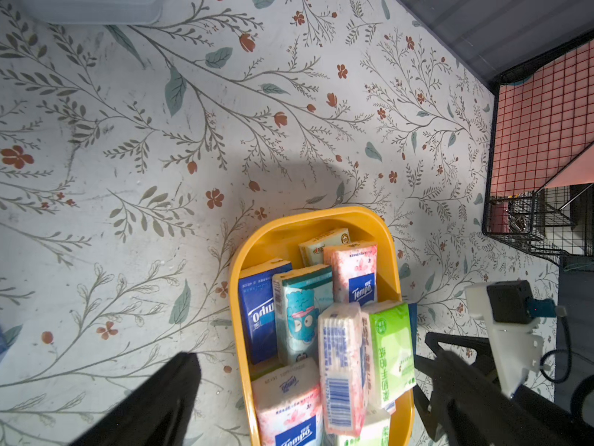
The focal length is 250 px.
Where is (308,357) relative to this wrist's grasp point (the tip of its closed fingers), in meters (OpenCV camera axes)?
(0.004, 0.048, 0.101)

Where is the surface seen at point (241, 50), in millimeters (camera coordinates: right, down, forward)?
(-53, -156, 245)

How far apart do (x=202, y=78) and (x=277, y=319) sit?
0.208 meters

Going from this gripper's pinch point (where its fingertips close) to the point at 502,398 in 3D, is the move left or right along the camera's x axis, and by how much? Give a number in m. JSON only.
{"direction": "right", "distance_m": 0.051}

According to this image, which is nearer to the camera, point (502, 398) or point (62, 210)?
point (502, 398)

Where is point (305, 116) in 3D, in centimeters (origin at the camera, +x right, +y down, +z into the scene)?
(1.0, -10.9, 27.4)

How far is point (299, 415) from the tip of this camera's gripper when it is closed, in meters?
0.113

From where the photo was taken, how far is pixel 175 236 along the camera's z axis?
21.6 centimetres

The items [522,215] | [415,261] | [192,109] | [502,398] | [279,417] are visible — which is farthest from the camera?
[522,215]

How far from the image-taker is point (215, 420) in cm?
22.6

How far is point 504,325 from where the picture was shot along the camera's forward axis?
0.698ft

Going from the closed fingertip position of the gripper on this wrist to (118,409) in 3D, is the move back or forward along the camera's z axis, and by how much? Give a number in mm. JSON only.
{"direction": "back", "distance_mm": 25}

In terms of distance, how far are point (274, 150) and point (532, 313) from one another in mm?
276

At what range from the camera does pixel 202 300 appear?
0.225m

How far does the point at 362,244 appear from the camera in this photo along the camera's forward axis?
0.776ft

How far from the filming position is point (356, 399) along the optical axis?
16.5 centimetres

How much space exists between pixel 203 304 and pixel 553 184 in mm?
498

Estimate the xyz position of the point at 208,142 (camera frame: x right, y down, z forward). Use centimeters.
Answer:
(-7.9, -6.7, 22.9)

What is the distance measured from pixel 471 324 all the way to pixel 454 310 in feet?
0.186

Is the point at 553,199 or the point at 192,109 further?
the point at 553,199

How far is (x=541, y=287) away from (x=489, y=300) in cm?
49.1

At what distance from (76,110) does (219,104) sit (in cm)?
10.2

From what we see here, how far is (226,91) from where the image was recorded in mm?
238

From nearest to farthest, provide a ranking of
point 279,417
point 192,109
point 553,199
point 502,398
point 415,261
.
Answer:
point 502,398
point 279,417
point 192,109
point 415,261
point 553,199

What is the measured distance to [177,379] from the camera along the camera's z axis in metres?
0.086

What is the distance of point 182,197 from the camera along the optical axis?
8.62 inches

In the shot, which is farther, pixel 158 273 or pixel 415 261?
pixel 415 261
